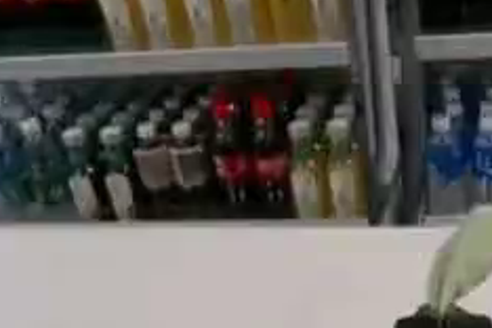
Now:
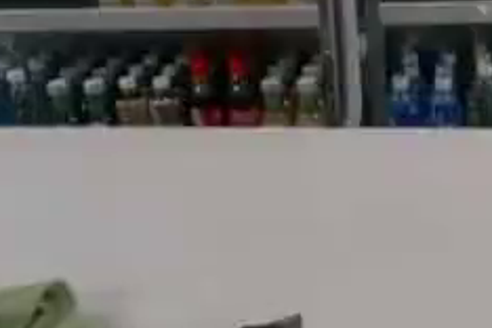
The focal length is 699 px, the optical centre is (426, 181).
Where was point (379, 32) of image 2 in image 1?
[416, 68]
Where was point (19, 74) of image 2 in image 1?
[34, 124]
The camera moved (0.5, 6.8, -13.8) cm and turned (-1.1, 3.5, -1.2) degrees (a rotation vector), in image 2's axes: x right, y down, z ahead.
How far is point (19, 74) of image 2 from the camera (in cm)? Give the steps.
Same point in image 1: (34, 124)
Lens distortion: small
With the camera's turn undone = (34, 124) rotated by (1.1, -3.5, 1.2) degrees = (-24, 99)
Disparity in x = -24 - 19 = -43 px
Pixels from centre = -24 - 426 = -450 px
Depth = (focal length × move right - pixels from centre × move ahead) / disparity = (699 × 0.5 - (-450) × (-13.8)) / (-43) = (349.5 - 6210) / (-43) = -5860.5 / (-43) = 136.3 cm
